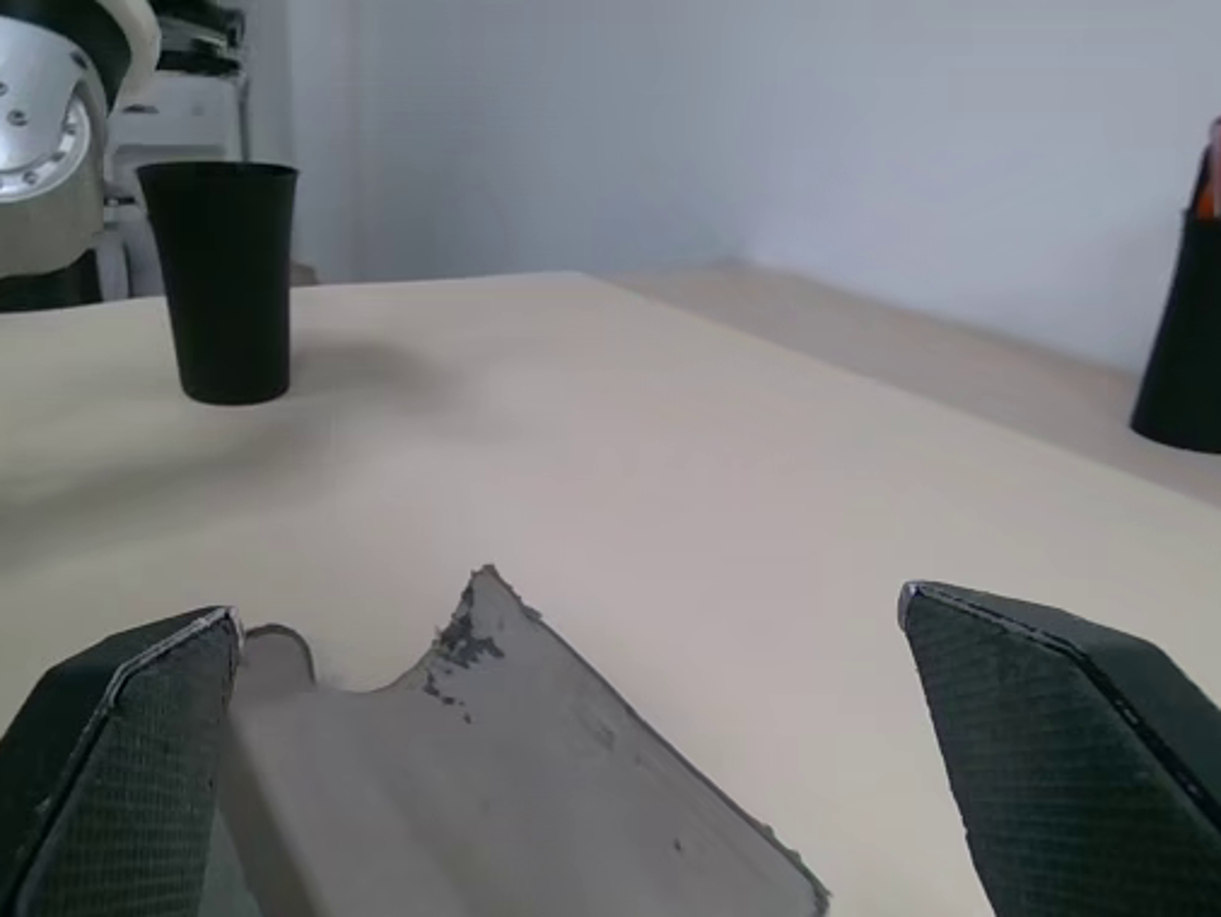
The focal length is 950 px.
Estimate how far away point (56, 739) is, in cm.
6.8
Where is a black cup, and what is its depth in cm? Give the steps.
Location: (230, 355)
Opposite edges: (165, 283), (288, 283)
Size in the image = 288 - 165 = 123 px
Physical size ~ 6.4 cm
Distance from the camera = focal length * physical size / size in the image = 950 * 6.4 / 123 = 49.4 cm
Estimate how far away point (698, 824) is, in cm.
20.4
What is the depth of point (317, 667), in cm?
29.8
